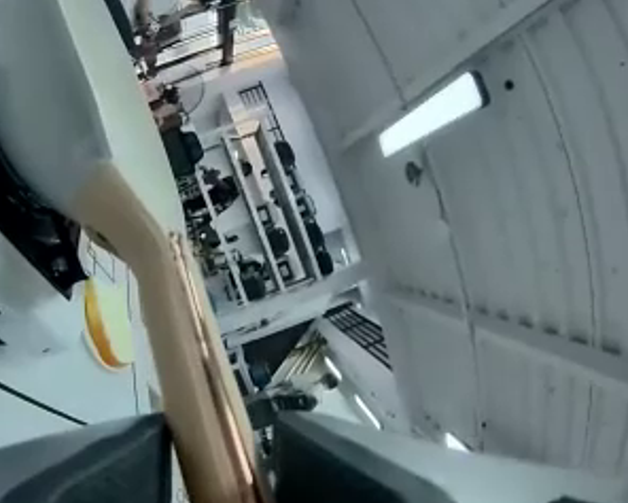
Measure how far the point at (262, 194) and the point at (323, 315) are from each other. Answer in feet. Leave out the unit.
=> 9.6
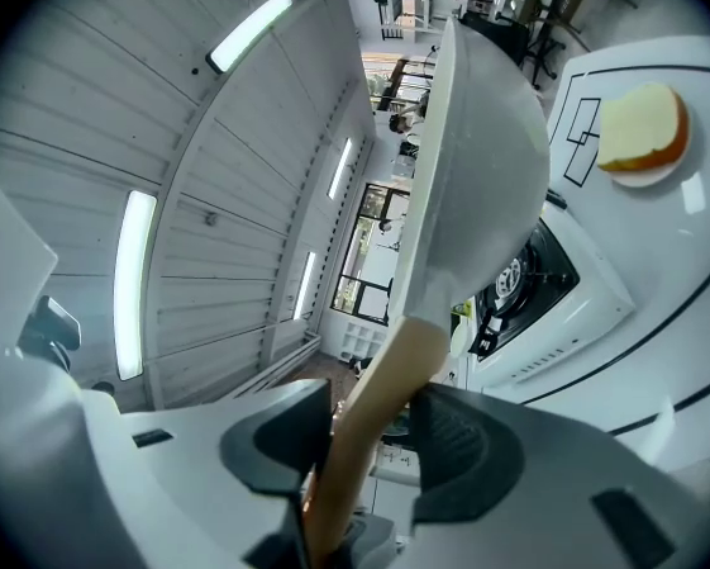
Measure how far the point at (284, 243) and the point at (304, 321) are from each other. Answer in feet. Leave out the unit.
=> 5.6
